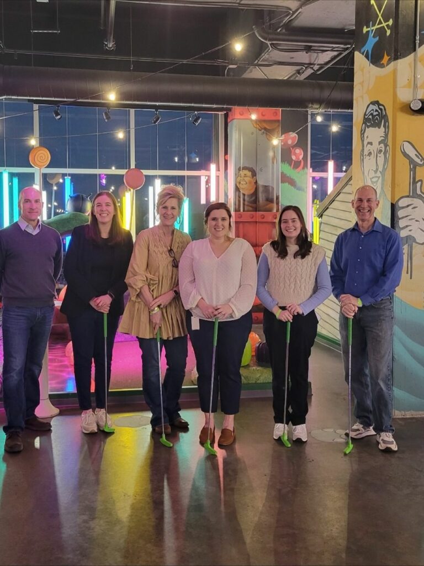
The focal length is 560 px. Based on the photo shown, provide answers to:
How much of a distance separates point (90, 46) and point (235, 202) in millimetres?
3505

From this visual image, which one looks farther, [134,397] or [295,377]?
[134,397]

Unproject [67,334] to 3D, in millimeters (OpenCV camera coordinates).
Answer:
(-1834, 656, 7168)

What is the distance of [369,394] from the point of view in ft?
12.5

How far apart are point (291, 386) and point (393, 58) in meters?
2.50

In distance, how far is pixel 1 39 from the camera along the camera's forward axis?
884cm

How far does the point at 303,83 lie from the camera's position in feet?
24.9

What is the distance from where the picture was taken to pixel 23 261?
11.9 feet

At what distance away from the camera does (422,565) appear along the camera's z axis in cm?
230

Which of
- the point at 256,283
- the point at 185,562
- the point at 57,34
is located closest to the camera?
the point at 185,562

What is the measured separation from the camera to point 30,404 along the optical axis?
3.96 meters

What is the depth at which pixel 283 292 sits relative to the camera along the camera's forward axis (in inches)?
140

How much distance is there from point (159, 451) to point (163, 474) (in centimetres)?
34

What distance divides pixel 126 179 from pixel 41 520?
6.38 m

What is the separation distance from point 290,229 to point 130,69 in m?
6.98

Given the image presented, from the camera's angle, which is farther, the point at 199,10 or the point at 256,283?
the point at 199,10

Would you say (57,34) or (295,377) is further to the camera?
(57,34)

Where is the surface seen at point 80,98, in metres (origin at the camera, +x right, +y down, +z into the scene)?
(-1.61, -2.26, 6.93)

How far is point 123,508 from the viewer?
9.06 feet

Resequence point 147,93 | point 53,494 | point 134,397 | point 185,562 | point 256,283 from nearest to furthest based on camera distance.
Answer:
point 185,562, point 53,494, point 256,283, point 134,397, point 147,93

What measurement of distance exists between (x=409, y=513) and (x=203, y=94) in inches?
232

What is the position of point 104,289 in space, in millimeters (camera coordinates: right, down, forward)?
(-715, 42, 3736)

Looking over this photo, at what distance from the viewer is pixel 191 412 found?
4332mm
